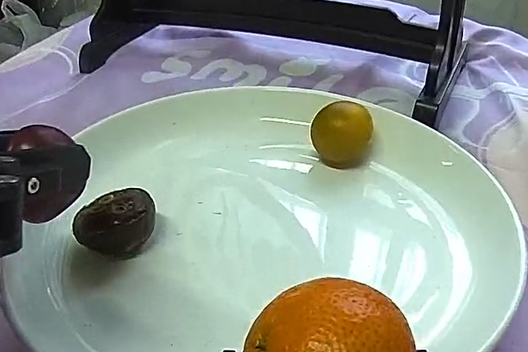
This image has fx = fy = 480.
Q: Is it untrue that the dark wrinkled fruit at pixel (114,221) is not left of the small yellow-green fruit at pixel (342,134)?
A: yes
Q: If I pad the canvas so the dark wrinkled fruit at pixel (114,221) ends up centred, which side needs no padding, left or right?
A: right
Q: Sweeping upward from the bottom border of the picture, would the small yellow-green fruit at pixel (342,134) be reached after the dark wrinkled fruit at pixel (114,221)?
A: yes
